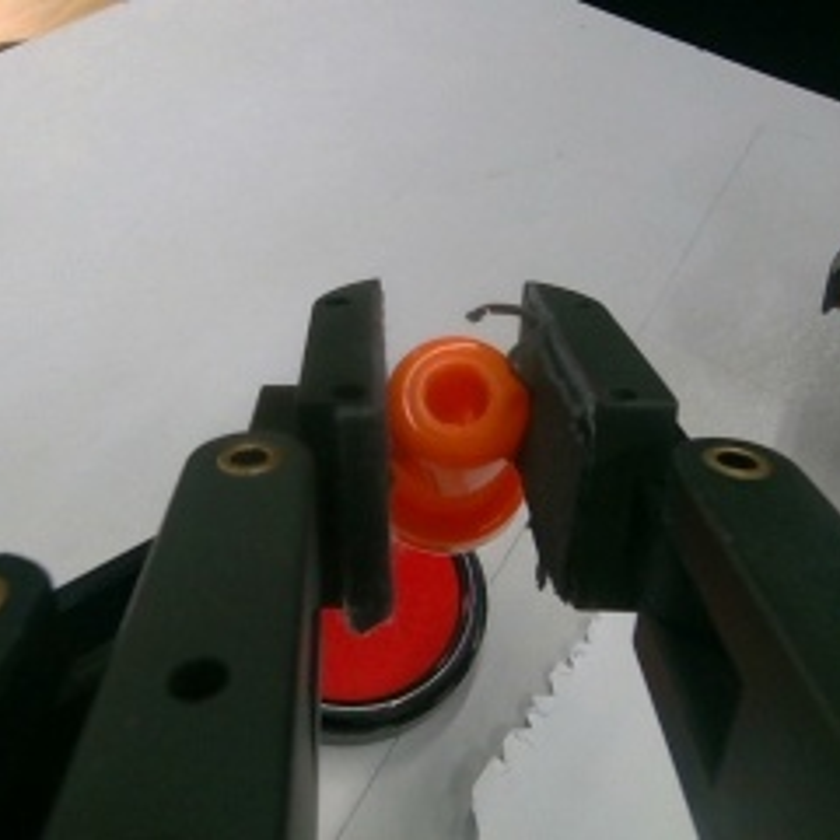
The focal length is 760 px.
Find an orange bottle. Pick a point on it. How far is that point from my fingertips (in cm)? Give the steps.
Where the fingertips would meet: pixel (432, 387), depth ≈ 10.8 cm
Orange bottle: pixel (456, 393), depth ≈ 10.2 cm
Forward = object depth - fingertip depth = 10.2 - 10.8 = -0.6 cm
Right of the fingertips ≈ 0.3 cm
Down from the fingertips ≈ 0.1 cm
Distance = √(forward² + right² + down²) = √((-0.6)² + 0.3² + 0.1²) = 0.7 cm
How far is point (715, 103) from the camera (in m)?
0.390
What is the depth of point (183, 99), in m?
0.323
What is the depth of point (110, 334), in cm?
23.8
